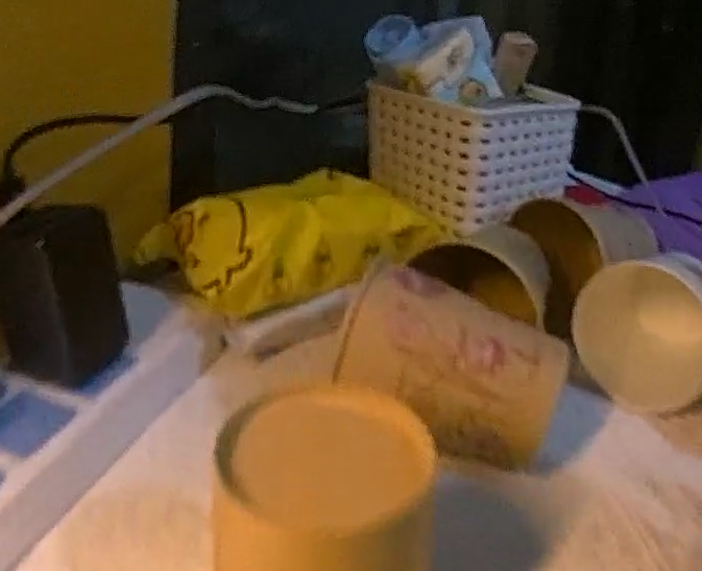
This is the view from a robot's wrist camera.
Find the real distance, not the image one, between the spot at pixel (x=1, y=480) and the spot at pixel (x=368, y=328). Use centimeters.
Close to 14.5 cm.
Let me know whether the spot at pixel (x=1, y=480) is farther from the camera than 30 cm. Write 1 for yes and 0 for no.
0
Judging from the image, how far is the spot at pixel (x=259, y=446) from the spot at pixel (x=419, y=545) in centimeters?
Roughly 4.5 cm.
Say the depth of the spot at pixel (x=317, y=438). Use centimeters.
Estimated at 14.8 cm.
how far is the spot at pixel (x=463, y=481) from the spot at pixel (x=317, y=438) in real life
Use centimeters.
~11.4 cm
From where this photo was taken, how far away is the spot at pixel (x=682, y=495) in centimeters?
About 23.6 cm.
